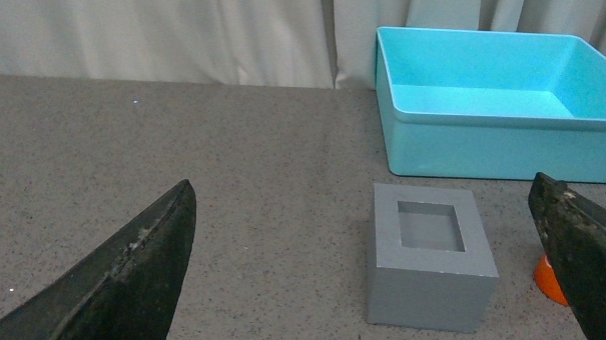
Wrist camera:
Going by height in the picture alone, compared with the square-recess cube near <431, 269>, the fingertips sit higher.
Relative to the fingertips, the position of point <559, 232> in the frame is lower.
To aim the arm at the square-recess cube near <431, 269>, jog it 7.2cm to the right and 17.8cm down.
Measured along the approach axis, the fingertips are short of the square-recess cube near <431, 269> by 12.0cm.
